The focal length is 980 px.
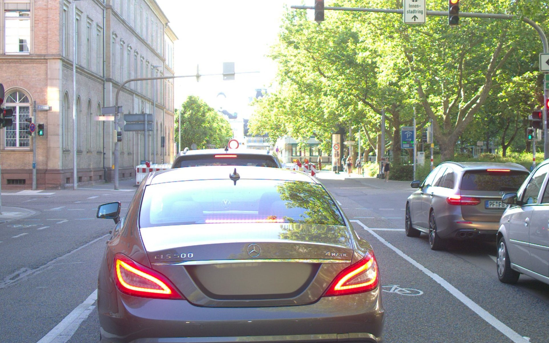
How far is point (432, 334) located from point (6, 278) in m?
6.34

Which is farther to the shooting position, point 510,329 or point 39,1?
point 39,1

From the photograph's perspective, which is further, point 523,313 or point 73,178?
point 73,178

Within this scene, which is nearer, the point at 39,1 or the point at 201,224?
the point at 201,224

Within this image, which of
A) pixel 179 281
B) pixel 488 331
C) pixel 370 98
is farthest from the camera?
pixel 370 98

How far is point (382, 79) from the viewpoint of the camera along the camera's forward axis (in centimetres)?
6606

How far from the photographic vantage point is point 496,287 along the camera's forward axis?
38.6ft

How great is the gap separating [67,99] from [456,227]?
31640 millimetres

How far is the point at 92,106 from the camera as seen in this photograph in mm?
50129

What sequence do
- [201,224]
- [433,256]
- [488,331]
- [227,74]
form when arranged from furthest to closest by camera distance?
[227,74], [433,256], [488,331], [201,224]

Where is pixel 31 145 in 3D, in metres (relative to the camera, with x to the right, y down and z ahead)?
(-11.04, -1.16, 44.57)

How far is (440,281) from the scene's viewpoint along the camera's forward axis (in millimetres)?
12131

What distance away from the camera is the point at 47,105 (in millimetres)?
43962

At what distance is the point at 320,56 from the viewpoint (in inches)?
2836

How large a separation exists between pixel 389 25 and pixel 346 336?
45.3 metres

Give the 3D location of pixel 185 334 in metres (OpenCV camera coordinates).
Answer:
(-0.51, 0.93, 5.62)

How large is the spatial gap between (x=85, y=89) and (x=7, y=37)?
13.8 feet

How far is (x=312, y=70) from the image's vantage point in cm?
7150

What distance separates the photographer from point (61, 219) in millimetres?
24519

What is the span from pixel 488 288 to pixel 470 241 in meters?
4.28

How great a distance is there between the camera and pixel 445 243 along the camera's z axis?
16129 mm

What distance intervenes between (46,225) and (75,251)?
638 centimetres

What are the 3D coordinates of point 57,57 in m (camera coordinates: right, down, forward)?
(-9.77, -5.07, 44.14)
